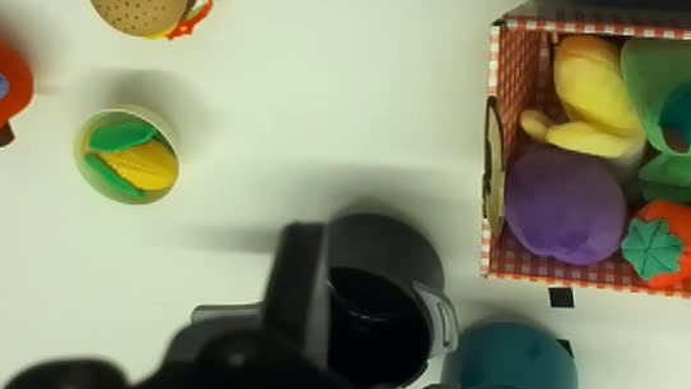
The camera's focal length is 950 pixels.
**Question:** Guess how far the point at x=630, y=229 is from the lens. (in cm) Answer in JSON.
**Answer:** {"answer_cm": 57.9}

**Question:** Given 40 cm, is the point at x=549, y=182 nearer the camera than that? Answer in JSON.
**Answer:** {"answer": false}

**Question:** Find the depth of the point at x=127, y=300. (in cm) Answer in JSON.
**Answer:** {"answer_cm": 82.8}

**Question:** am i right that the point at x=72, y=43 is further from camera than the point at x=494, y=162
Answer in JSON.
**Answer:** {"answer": true}

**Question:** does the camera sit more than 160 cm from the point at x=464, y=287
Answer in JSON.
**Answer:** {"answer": false}

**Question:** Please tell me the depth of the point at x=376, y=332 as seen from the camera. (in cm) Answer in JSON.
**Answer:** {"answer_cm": 74.8}

